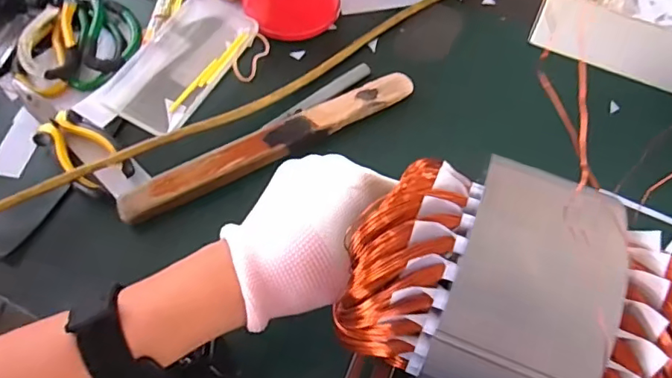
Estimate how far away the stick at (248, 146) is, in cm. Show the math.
Edges: (119, 214), (410, 79)
Physical span parallel to the image plane ≈ 28.9 cm
Span in pixels = sqrt((410 - 119)^2 + (214 - 79)^2) = 321 px
Focal length ≈ 510 px
Depth = focal length * physical span / span in pixels = 510 * 28.9 / 321 = 45.9 cm
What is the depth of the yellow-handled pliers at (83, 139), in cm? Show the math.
Edges: (12, 79), (128, 191)
Physical span parallel to the image plane ≈ 14.4 cm
Span in pixels = sqrt((128 - 12)^2 + (191 - 79)^2) = 161 px
Depth = focal length * physical span / span in pixels = 510 * 14.4 / 161 = 45.6 cm
